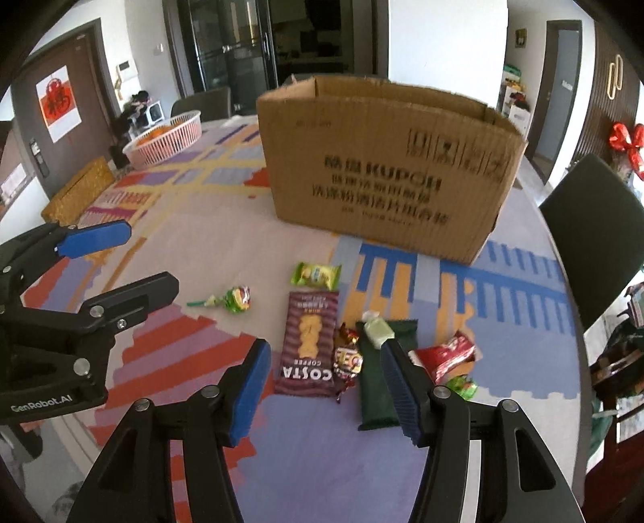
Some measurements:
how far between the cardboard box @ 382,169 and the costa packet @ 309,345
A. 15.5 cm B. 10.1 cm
A
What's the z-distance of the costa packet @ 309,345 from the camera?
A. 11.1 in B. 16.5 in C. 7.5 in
C
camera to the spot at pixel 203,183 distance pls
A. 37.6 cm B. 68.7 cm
A
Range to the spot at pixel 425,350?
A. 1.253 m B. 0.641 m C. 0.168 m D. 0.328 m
C
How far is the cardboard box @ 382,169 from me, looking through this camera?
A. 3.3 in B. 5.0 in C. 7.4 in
C
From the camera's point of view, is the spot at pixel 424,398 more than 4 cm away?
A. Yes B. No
A
